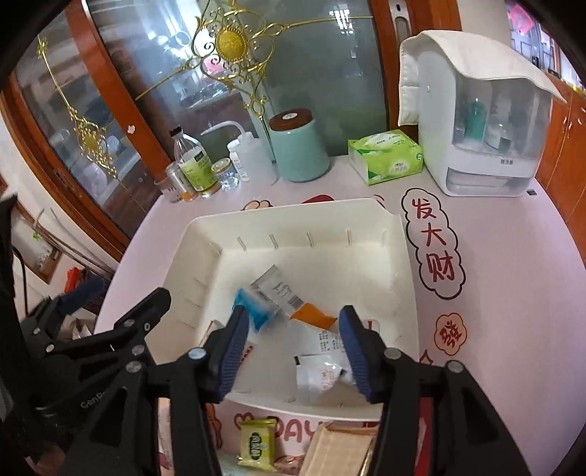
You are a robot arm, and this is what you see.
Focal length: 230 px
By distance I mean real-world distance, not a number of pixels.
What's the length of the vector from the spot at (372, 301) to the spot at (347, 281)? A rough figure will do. approx. 0.05 m
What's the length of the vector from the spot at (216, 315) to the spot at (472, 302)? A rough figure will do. approx. 0.38 m
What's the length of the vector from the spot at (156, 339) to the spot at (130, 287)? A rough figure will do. approx. 0.28 m
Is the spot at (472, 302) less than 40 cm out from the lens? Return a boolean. true
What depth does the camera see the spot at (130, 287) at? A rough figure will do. approx. 0.43 m
